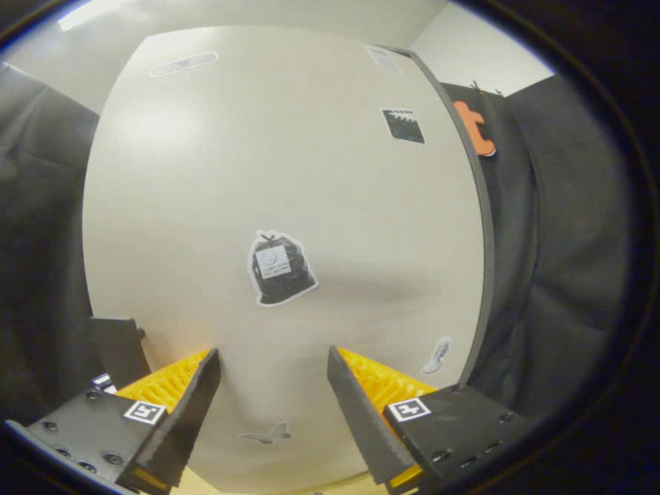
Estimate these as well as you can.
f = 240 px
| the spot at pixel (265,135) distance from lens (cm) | 15.6 |
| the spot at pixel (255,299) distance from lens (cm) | 14.7 |
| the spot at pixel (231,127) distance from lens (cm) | 15.0 |
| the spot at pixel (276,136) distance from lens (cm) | 15.8 |
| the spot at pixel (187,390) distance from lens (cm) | 7.7 |
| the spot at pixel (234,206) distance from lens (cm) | 14.7 |
